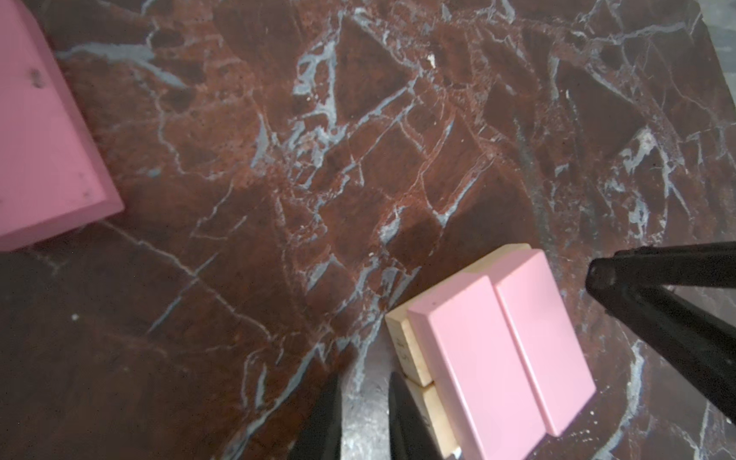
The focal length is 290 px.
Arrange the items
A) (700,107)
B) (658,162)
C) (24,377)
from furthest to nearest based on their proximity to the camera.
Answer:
(700,107)
(658,162)
(24,377)

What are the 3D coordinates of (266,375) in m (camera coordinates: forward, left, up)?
(0.102, 0.036, -0.047)

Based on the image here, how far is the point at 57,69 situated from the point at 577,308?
0.243 meters

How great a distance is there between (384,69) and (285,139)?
0.058 m

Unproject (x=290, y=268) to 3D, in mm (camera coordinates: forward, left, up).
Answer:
(108, 29, -13)

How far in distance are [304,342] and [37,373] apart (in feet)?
0.240

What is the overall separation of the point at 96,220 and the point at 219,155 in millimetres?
40

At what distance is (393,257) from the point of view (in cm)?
12.5

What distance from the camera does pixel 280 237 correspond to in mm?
108

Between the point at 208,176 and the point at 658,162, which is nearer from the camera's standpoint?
the point at 208,176

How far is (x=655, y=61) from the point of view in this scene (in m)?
0.232

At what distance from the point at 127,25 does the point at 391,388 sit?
14.0cm

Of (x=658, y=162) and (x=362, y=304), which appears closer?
(x=362, y=304)

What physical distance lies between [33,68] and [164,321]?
0.073 meters

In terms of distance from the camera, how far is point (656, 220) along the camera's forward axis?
0.682 feet

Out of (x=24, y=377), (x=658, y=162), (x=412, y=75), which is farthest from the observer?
(x=658, y=162)

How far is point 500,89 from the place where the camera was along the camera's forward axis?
0.160 metres

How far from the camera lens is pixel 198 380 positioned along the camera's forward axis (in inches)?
3.69

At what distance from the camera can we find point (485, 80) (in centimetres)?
15.6

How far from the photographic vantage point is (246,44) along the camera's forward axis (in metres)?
0.109

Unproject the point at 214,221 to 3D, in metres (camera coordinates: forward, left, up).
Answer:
(0.099, 0.053, 0.003)

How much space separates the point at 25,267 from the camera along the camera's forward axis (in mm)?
80

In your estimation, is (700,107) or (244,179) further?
(700,107)
